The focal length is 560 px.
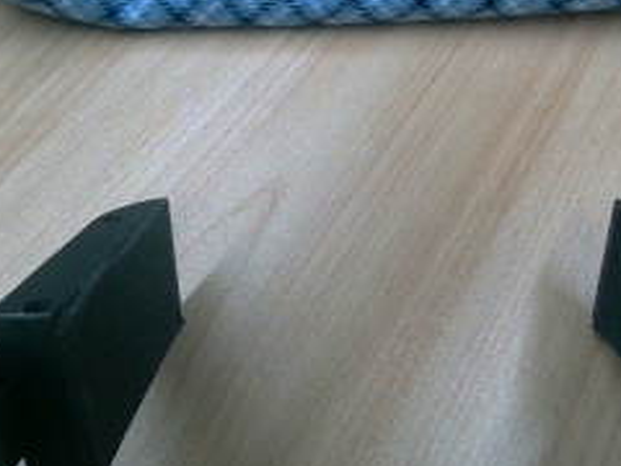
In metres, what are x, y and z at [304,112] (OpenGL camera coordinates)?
(-0.001, 0.028, -0.131)

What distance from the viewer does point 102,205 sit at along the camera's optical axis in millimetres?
120

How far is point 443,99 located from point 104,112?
7.9 cm

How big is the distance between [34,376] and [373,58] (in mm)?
104

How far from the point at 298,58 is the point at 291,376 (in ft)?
0.256

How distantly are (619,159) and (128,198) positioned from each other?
0.108 meters

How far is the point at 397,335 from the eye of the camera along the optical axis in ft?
0.346

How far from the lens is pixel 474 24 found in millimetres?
142

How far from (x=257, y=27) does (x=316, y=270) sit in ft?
0.228

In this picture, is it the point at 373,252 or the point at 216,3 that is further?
the point at 216,3

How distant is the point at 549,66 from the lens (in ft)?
0.443

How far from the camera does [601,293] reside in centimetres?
9.5

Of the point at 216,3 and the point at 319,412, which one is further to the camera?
the point at 216,3

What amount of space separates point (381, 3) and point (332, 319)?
3.16 inches

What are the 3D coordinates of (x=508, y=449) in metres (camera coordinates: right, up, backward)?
(0.035, -0.038, -0.097)

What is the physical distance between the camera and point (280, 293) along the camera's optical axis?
0.110 metres

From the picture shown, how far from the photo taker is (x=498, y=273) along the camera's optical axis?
11.2 cm

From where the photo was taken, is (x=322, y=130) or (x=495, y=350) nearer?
(x=495, y=350)

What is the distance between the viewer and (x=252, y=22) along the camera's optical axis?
0.462 ft

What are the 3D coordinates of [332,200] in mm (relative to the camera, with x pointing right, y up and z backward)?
(5, 7, -119)

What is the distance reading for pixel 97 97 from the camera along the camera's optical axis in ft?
0.439
